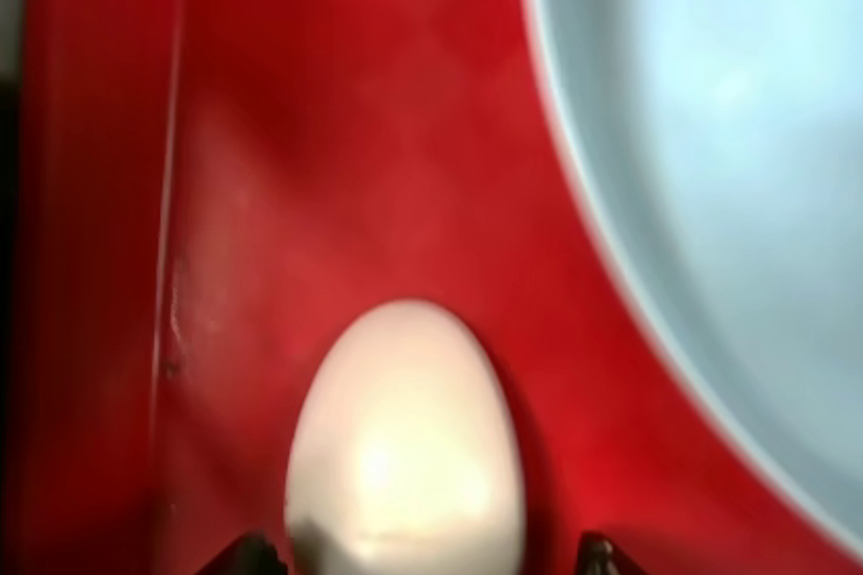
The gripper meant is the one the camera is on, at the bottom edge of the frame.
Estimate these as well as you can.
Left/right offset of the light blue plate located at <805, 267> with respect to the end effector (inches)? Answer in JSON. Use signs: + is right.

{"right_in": 2.0}

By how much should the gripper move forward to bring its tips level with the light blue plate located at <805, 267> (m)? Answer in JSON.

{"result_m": 0.011}

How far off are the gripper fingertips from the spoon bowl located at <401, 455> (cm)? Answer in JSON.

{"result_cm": 1.7}

